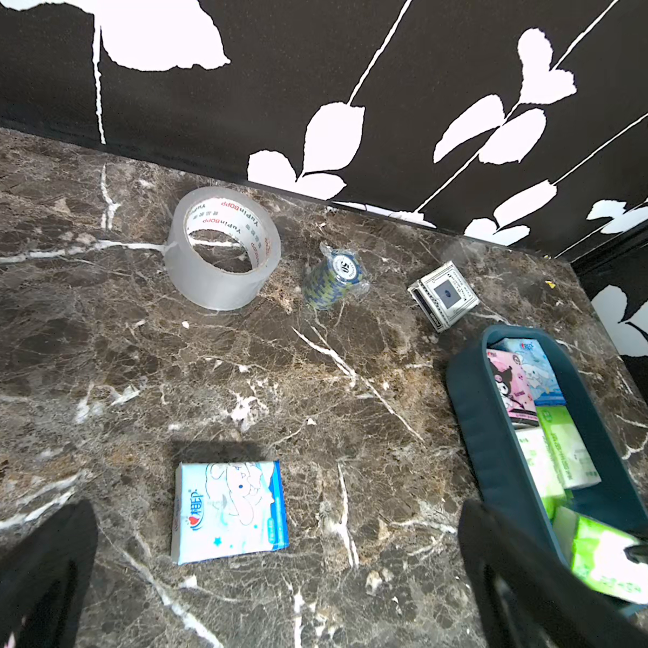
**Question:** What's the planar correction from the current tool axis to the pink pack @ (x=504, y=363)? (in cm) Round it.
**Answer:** Move the gripper 23cm right and 13cm down.

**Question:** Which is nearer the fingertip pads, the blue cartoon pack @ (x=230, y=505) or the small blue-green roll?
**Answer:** The nearer one: the blue cartoon pack.

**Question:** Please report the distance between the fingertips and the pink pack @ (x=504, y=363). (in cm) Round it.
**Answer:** I estimate 37cm.

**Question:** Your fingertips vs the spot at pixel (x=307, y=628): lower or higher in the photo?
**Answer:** The fingertips are higher in the photo.

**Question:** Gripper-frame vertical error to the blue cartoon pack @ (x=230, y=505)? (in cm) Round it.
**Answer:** Move the gripper 13cm down.

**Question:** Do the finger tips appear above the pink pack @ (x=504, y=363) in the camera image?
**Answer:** No.

